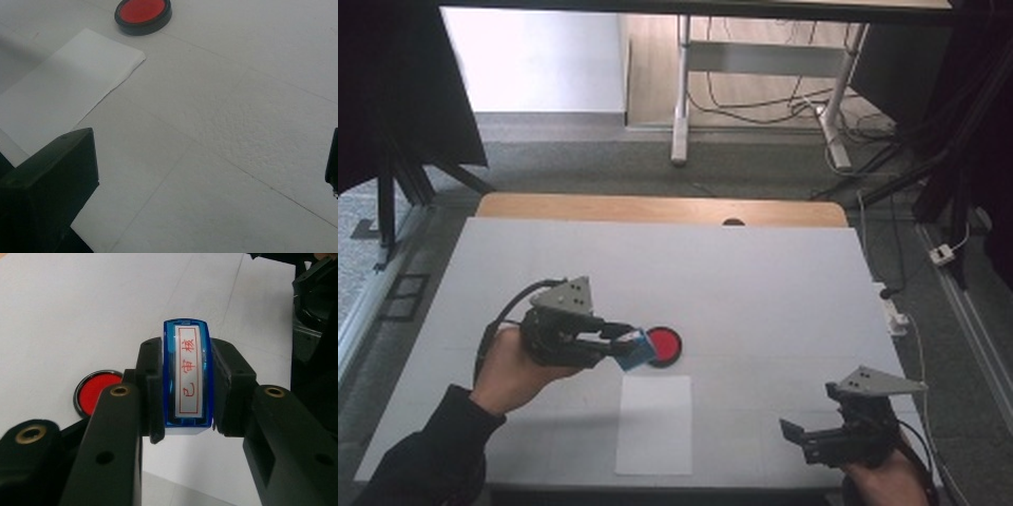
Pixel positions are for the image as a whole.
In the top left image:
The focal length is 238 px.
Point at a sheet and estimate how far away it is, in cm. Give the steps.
Location: (62, 86)
Opposite edges: (7, 134), (121, 45)
Size in the image = √((121 - 7)² + (134 - 45)²) = 145 px
Actual size ≈ 14.6 cm
Depth = focal length × actual size / size in the image = 238 × 14.6 / 145 = 24.0 cm
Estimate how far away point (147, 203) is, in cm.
17.5
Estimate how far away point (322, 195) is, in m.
0.160
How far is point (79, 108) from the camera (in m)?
0.230
